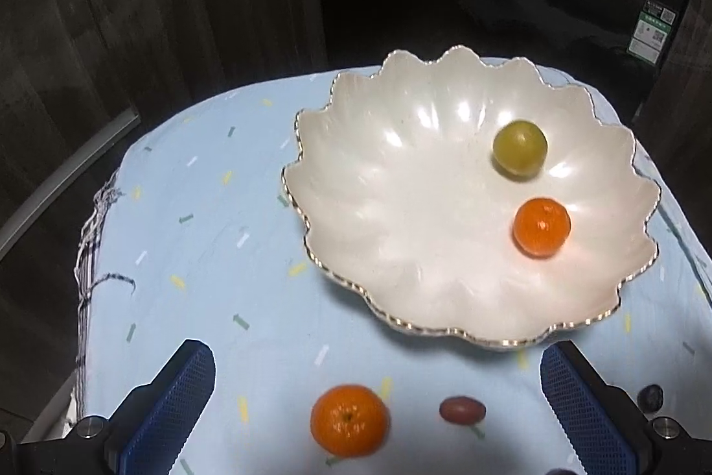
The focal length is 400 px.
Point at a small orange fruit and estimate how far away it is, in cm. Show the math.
Location: (542, 226)
Opposite edges: (526, 256), (555, 199)
Apparent size = √((555 - 526)² + (256 - 199)²) = 64 px
Real size ≈ 4.7 cm
Distance = focal length × real size / apparent size = 400 × 4.7 / 64 = 29.4 cm
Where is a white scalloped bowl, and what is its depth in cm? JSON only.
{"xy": [383, 193], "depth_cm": 33.1}
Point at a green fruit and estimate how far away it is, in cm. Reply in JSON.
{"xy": [518, 147], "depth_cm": 30.3}
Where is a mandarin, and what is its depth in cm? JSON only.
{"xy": [350, 420], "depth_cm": 20.4}
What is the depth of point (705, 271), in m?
0.274
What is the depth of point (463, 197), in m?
0.327
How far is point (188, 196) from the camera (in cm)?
33.8
